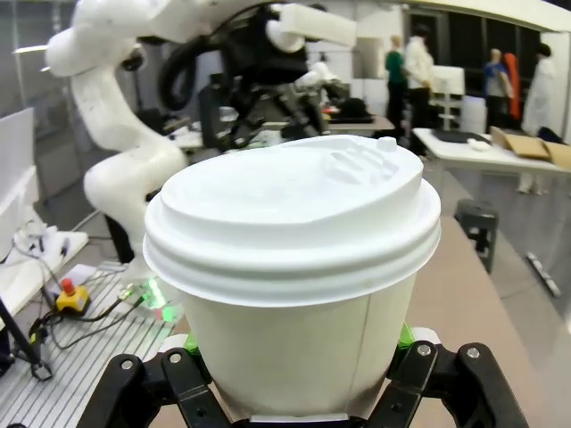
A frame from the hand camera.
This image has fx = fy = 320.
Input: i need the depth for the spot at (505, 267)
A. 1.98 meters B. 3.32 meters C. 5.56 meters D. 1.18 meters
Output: A
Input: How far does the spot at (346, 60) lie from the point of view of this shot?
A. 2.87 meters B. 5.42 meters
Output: B
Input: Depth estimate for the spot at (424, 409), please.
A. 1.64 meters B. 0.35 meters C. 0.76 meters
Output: B
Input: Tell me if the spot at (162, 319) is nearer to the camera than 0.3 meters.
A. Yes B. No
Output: B
